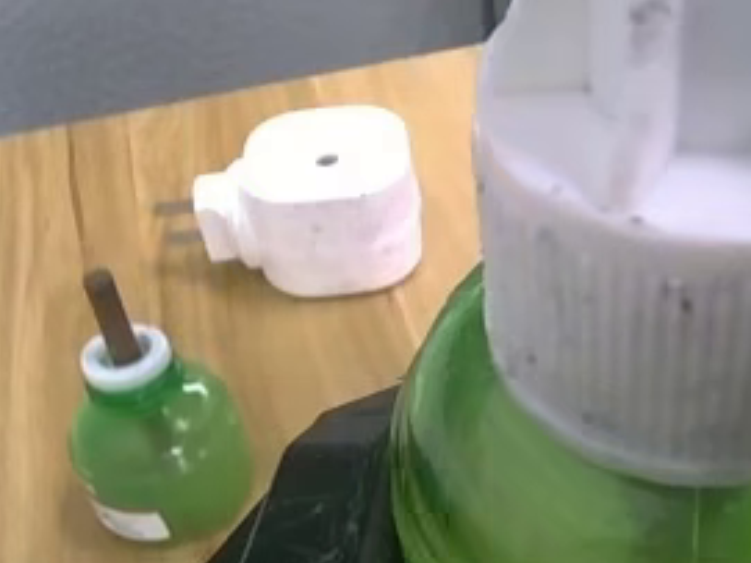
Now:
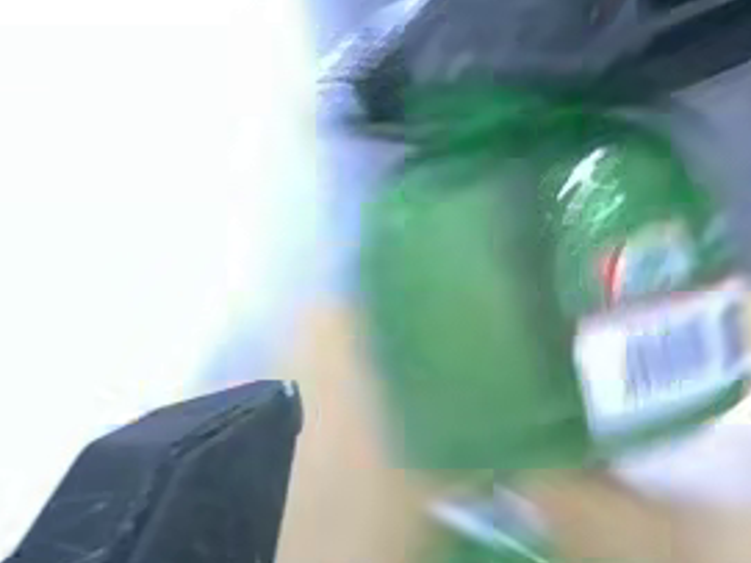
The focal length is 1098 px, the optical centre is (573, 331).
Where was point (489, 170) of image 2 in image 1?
moved
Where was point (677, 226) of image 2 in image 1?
moved
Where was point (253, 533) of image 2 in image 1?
on the gripper
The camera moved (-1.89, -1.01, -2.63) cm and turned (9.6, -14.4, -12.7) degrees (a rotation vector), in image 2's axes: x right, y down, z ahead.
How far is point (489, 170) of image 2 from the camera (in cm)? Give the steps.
Same point in image 1: it moved, so can't triangulate
Depth ≈ 11.9 cm
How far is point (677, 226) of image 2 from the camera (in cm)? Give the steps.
Same point in image 1: it moved, so can't triangulate
Depth ≈ 12.1 cm
